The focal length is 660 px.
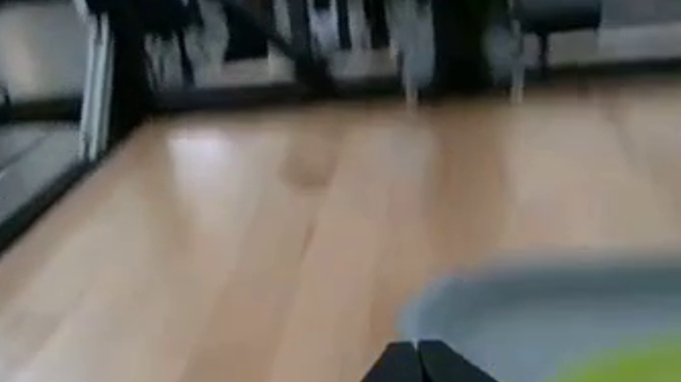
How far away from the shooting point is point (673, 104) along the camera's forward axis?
60.0cm

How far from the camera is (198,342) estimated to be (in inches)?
13.67

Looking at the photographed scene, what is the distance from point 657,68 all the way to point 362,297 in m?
0.497

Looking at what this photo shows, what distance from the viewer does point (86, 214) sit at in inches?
20.94

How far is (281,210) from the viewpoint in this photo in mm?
489

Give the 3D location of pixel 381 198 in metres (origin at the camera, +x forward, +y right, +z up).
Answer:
(0.490, 0.031, -0.006)

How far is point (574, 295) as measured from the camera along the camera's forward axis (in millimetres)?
341

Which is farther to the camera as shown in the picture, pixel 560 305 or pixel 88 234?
pixel 88 234

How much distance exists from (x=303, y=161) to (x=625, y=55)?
38.1 cm

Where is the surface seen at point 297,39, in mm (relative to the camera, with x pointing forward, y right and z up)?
(769, -48, 171)

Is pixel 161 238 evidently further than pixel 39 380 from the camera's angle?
Yes

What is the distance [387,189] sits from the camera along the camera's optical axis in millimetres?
500

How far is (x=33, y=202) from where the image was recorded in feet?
1.866

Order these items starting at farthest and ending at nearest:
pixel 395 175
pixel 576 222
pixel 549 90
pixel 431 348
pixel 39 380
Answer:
1. pixel 549 90
2. pixel 395 175
3. pixel 576 222
4. pixel 39 380
5. pixel 431 348

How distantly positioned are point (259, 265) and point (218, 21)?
0.427 m

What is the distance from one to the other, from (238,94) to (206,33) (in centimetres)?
7.7

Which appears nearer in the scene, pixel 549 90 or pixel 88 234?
pixel 88 234

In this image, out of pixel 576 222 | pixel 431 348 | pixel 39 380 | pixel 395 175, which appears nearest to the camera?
pixel 431 348

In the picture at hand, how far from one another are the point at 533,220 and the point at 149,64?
512 mm

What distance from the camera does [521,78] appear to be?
2.312 feet

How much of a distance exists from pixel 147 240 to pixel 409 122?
0.286m

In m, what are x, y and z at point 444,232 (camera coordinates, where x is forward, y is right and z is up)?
(0.427, 0.068, -0.028)

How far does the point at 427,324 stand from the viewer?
31.8 centimetres
